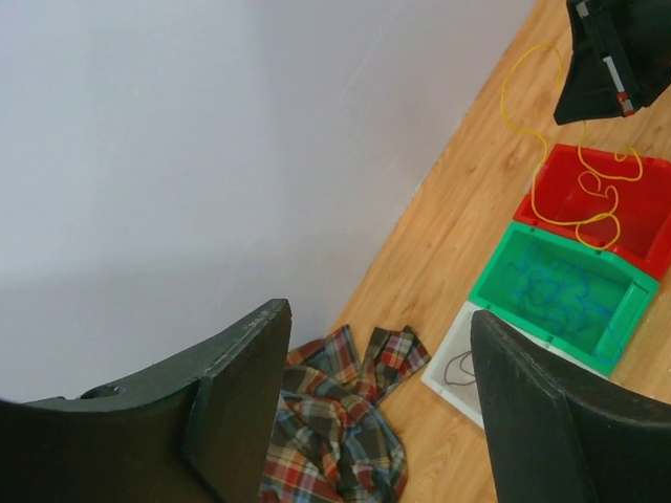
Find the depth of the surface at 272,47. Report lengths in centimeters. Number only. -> 60.8
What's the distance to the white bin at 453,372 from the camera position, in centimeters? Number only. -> 59.2
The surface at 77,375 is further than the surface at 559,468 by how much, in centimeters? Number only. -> 56.7
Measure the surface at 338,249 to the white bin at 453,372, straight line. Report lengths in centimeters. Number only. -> 29.8
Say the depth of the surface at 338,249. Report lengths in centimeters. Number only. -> 78.9
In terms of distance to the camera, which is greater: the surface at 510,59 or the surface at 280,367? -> surface at 510,59
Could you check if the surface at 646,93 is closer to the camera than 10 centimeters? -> No.
